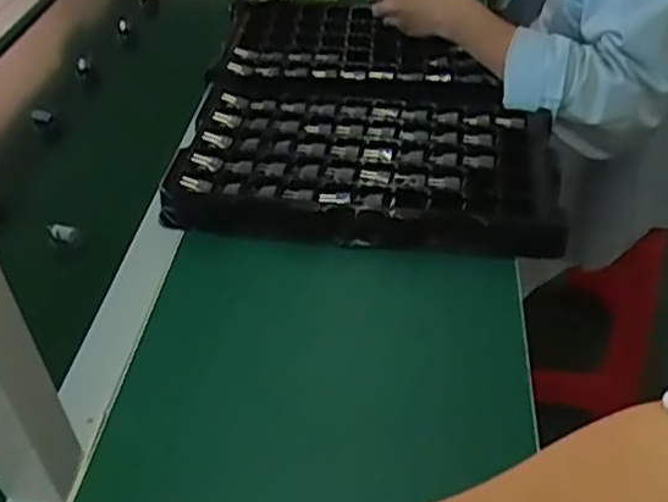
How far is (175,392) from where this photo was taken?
573 mm

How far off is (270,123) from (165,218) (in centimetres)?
16.1

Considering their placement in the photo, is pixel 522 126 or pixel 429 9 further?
pixel 429 9

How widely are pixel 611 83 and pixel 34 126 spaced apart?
2.011 ft

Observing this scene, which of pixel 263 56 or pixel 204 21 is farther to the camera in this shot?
pixel 204 21

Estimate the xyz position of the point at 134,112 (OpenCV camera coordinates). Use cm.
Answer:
(-24.1, -16.7, 87.5)

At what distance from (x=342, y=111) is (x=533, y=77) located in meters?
0.219

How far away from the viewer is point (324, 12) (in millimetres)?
935

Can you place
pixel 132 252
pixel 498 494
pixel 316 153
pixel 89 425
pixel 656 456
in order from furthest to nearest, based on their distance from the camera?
pixel 316 153 > pixel 132 252 > pixel 89 425 > pixel 656 456 > pixel 498 494

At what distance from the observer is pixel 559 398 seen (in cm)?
122.2

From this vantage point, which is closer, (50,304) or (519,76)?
(50,304)

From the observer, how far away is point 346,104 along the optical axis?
2.521ft

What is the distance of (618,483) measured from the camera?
366 millimetres

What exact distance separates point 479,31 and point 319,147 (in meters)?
0.248

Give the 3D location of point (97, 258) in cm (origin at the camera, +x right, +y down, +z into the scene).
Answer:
(-22.8, 0.7, 69.6)

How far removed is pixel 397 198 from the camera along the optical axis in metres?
0.643

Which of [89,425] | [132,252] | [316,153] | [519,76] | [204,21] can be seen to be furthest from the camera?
[204,21]

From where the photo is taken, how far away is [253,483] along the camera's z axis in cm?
57.9

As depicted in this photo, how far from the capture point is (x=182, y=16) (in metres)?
1.070

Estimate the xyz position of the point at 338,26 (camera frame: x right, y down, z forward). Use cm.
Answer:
(0.6, -28.7, 91.3)

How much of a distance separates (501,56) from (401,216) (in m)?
0.290

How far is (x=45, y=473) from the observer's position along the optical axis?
1.411 ft

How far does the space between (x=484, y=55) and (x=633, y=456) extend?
56.7 centimetres
